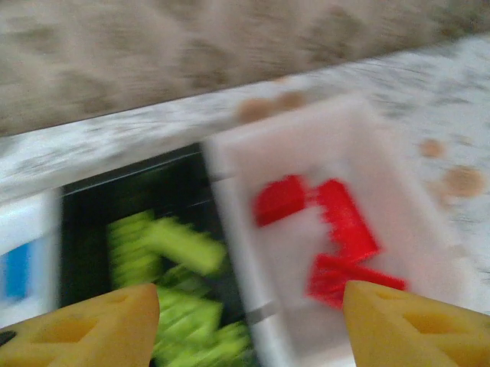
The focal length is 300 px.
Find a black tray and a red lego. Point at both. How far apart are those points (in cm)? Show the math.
Black tray: pixel (169, 183), depth ~ 23.5 cm
Red lego: pixel (283, 198), depth ~ 24.5 cm
Difference across the image ~ 9.2 cm
Depth difference = 24.5 - 23.5 = 1.0 cm
Total distance = sqrt(difference across the image**2 + depth difference**2) = sqrt(9.2**2 + 1.0**2) = 9.3 cm
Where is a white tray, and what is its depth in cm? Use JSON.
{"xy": [334, 138], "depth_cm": 24.3}
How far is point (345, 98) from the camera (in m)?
0.215
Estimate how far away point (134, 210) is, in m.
0.254
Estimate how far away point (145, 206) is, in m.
0.255
